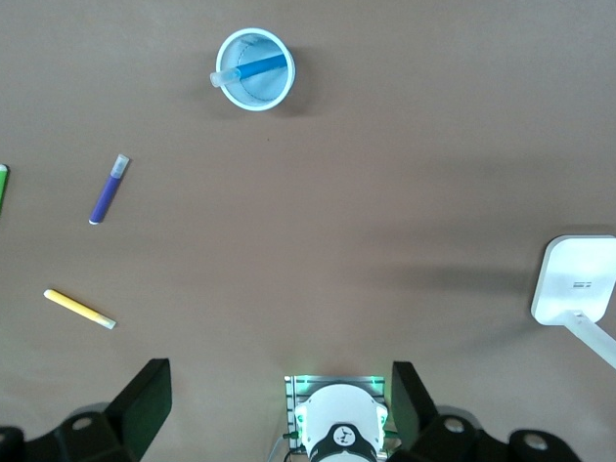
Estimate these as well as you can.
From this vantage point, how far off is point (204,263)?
65.7 centimeters.
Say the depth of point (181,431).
82.1 centimeters.
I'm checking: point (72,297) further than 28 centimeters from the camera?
Yes.
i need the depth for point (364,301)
67.5 centimeters.
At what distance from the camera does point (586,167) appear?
56.8 centimeters.
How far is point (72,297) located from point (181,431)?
37.4 centimeters.
